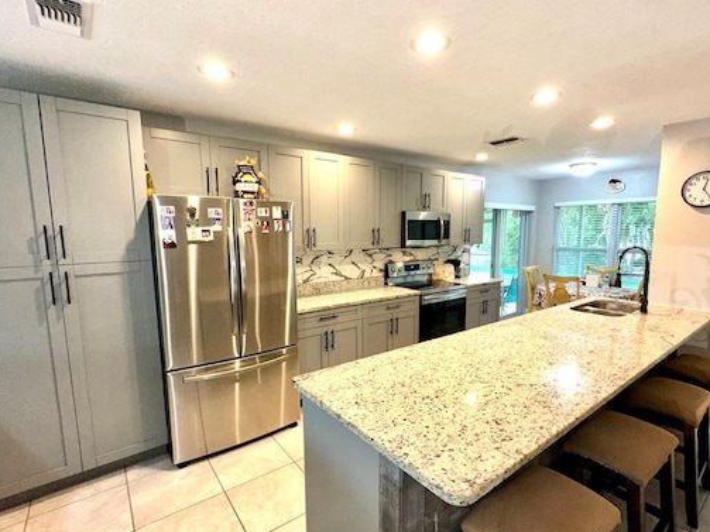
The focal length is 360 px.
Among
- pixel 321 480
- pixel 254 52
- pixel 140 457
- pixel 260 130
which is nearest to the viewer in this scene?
pixel 321 480

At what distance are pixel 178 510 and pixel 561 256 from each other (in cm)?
596

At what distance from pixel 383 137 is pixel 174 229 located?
196cm

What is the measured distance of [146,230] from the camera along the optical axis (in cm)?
237

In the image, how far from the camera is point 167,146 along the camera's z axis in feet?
8.77

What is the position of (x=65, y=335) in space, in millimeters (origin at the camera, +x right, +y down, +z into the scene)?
(-1623, 394, 2159)

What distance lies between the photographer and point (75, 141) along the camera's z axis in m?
2.14

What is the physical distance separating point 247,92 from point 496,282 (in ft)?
11.9

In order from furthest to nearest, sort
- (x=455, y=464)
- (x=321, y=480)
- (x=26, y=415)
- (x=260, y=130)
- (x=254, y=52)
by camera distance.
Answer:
(x=260, y=130)
(x=26, y=415)
(x=254, y=52)
(x=321, y=480)
(x=455, y=464)

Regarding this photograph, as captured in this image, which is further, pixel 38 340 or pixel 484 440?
pixel 38 340

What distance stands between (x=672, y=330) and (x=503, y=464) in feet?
6.44

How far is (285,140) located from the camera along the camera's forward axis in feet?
11.2

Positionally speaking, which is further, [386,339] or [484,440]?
[386,339]

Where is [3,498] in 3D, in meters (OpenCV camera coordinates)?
(-1.91, 1.28, 2.09)

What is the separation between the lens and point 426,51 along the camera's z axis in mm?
1699

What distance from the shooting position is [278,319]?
8.89 ft

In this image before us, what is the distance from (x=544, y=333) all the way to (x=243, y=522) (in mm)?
1999

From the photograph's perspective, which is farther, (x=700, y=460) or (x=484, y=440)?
(x=700, y=460)

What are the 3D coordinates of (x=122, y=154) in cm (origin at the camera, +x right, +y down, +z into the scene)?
(-137, -66, 227)

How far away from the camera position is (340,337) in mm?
3262

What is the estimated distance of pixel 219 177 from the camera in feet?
9.45

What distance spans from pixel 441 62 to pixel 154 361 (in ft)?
8.06

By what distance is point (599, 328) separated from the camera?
2.25 metres
